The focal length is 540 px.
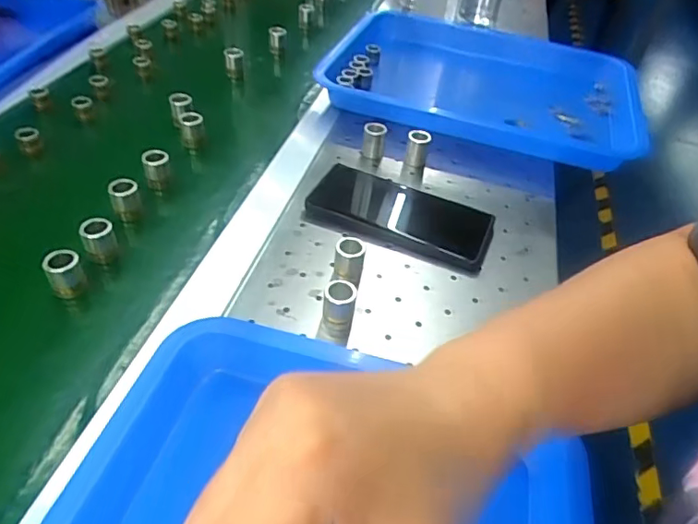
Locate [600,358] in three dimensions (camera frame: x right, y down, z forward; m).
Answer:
(0.113, 0.043, 0.241)

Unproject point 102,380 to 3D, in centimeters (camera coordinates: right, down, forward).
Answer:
(-16.2, 7.8, 35.3)

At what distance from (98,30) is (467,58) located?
1.788 feet

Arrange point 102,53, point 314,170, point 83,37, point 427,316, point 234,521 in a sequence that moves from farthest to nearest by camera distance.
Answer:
1. point 83,37
2. point 102,53
3. point 314,170
4. point 427,316
5. point 234,521

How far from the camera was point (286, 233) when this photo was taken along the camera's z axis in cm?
46.0

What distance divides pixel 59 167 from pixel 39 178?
0.078ft

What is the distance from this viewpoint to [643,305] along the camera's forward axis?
0.263 meters

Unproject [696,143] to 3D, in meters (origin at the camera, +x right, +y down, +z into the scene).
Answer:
(1.446, -0.493, 2.232)

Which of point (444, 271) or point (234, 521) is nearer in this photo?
point (234, 521)

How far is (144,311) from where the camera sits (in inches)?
15.83

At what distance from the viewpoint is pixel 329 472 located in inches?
5.69

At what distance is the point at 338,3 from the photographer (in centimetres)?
109.8

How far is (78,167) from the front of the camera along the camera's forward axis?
576 mm

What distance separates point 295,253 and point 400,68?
1.589 feet

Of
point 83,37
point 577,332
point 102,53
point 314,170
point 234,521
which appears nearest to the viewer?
point 234,521

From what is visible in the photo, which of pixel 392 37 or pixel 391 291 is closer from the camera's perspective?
pixel 391 291

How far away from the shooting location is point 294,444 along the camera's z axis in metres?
0.149

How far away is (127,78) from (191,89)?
0.219m

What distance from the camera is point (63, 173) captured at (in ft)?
1.849

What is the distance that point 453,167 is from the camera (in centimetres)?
56.6

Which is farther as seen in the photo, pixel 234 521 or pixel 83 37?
pixel 83 37

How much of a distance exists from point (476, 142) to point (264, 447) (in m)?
0.518

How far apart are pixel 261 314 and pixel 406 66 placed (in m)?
0.554
